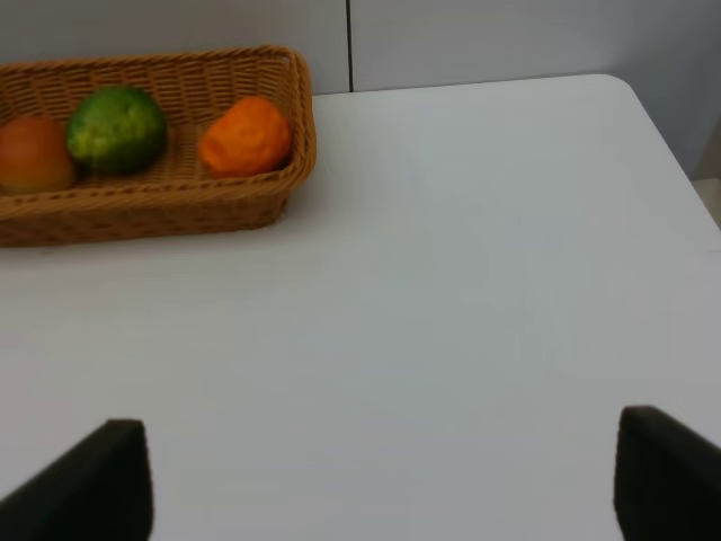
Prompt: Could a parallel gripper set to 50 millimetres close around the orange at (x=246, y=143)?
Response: Nope.

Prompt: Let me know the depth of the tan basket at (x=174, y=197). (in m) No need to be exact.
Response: Roughly 0.49 metres.

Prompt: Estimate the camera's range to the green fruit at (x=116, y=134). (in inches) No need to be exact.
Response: Roughly 22 inches.

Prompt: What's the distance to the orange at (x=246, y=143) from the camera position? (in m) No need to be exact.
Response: Roughly 0.51 metres.

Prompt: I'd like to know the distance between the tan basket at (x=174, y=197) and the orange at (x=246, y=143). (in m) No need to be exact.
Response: Roughly 0.07 metres.

